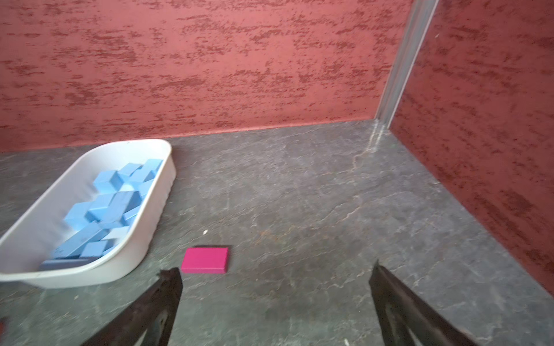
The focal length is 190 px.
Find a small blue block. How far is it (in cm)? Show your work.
Location: (79, 216)
Edges: (73, 205), (87, 225)
Size in pixels = √((87 − 73)² + (225 − 205)²) = 24 px
Real size ≈ 3.9 cm
Depth = focal length × real size / size in pixels = 190 × 3.9 / 24 = 30.9 cm
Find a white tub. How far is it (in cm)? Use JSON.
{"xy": [110, 156], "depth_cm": 38.9}
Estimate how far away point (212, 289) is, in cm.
25.7
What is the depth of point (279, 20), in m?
0.403
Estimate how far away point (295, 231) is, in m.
0.314
